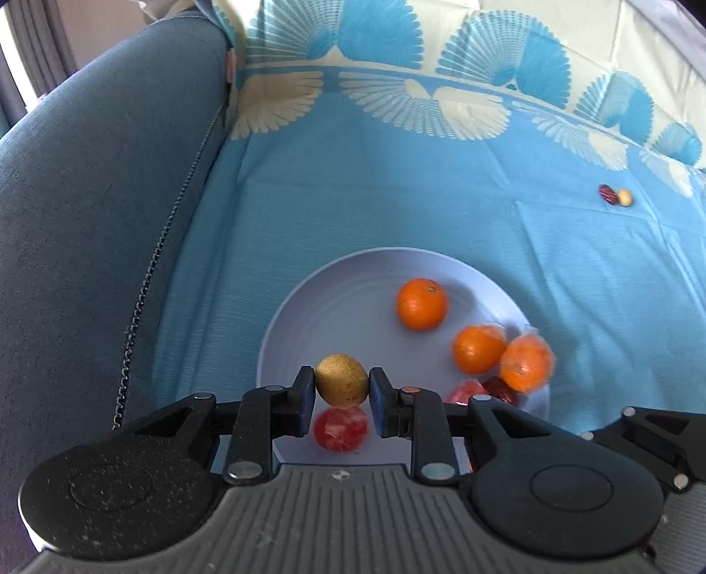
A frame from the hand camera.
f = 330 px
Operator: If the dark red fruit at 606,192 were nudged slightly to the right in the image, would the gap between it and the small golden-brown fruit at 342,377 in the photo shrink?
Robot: no
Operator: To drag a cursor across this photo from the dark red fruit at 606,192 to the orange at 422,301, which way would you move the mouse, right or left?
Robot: left
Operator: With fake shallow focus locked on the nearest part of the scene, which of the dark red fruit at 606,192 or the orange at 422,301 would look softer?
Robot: the dark red fruit
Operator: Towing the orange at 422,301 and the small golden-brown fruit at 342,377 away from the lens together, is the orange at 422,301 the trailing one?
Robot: no
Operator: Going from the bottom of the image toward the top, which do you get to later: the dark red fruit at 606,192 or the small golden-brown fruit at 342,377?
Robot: the dark red fruit
